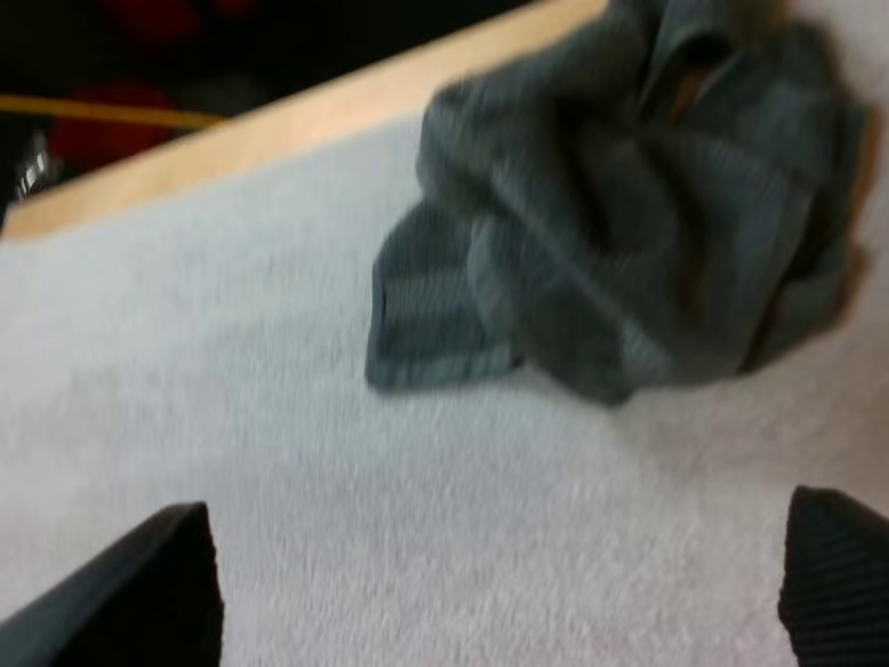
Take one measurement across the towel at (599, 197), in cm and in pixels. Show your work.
Real size ≈ 20.8 cm
Edge pixels: (421, 188), (850, 212)
Apparent size = sqrt((850 - 421)^2 + (212 - 188)^2) = 430 px
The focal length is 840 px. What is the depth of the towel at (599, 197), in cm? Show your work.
Depth = focal length * real size / apparent size = 840 * 20.8 / 430 = 40.6 cm
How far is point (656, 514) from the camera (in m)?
0.390
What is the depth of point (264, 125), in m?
0.698
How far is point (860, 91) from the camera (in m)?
0.414
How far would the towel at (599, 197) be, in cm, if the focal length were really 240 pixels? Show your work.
Depth = focal length * real size / apparent size = 240 * 20.8 / 430 = 11.6 cm
